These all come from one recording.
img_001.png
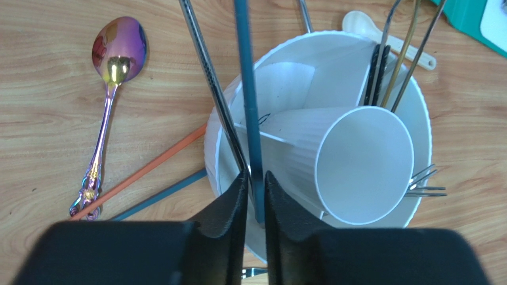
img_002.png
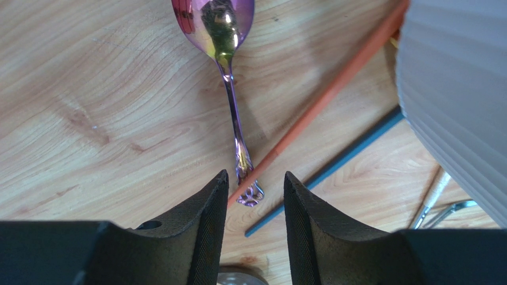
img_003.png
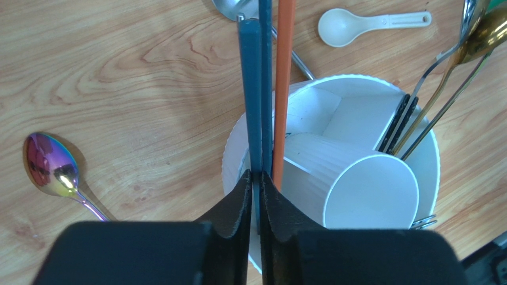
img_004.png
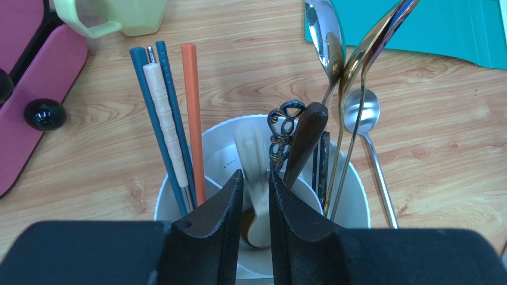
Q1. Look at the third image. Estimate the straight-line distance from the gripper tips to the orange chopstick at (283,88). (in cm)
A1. ~5.9 cm

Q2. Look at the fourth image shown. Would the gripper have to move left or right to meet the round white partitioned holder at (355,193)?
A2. right

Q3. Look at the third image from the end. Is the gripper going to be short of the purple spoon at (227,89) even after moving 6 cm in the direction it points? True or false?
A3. false

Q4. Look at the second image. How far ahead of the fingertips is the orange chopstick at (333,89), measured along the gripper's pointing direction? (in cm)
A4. ~3.5 cm

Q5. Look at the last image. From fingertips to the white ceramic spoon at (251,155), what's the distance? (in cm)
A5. ~1.4 cm

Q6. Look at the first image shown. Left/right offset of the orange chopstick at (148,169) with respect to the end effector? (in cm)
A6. left 8.9 cm

